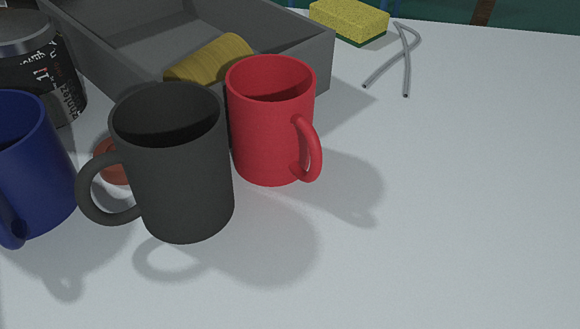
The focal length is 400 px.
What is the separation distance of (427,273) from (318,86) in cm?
24.5

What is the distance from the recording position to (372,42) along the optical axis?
57.5cm

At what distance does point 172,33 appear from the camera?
1.875 ft

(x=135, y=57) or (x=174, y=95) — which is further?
(x=135, y=57)

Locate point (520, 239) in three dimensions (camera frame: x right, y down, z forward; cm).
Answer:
(19.3, 6.3, 33.9)

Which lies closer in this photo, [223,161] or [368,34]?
[223,161]

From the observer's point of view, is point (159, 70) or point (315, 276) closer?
point (315, 276)

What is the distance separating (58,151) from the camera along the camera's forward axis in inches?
12.58

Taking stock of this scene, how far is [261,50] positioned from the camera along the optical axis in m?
0.54

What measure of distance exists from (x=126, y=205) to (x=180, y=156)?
0.406ft

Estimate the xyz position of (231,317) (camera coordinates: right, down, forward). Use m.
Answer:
(-0.041, 0.107, 0.284)

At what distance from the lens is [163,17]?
0.61 meters

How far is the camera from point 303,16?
45.8cm

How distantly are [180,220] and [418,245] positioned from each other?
0.630 ft

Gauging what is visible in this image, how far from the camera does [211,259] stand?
0.32 metres

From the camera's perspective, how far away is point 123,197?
35.9 cm

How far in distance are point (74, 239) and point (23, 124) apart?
0.11 metres
